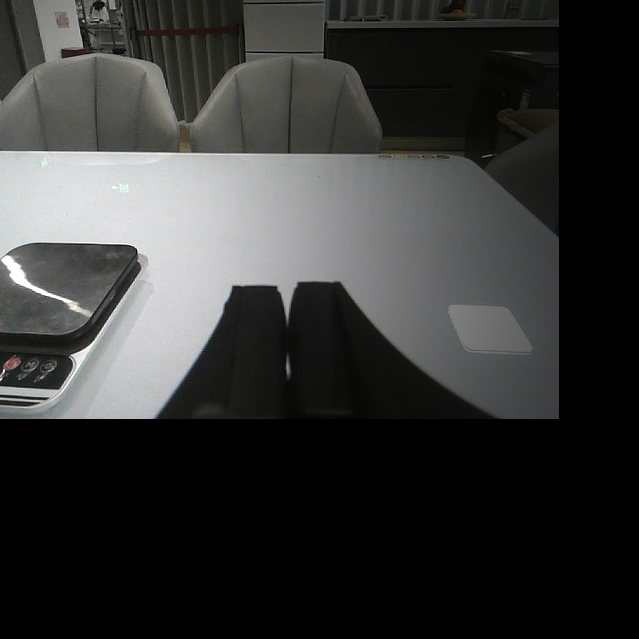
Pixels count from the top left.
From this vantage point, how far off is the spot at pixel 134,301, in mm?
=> 431 mm
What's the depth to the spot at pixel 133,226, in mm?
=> 586 mm
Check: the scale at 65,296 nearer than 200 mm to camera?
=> No
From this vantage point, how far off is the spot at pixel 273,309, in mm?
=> 101 mm
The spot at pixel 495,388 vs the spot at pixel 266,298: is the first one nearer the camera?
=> No
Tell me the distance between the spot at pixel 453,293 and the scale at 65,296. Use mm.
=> 370 mm
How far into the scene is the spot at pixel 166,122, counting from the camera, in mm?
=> 1067 mm
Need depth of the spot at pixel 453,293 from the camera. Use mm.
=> 441 mm
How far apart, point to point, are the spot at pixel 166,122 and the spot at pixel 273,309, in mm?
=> 1026 mm
